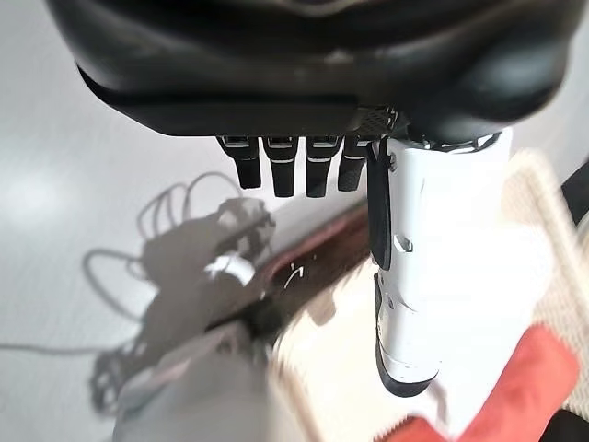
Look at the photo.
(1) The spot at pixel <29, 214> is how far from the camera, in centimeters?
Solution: roughly 46.7 cm
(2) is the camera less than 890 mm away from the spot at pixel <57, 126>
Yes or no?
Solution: yes
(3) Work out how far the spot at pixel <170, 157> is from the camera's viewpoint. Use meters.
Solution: roughly 0.535 m
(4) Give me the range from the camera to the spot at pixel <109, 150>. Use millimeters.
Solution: roughly 509 mm
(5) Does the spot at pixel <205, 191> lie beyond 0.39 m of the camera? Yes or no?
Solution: yes
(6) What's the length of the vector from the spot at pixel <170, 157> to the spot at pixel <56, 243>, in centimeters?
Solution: roughly 22.2 cm
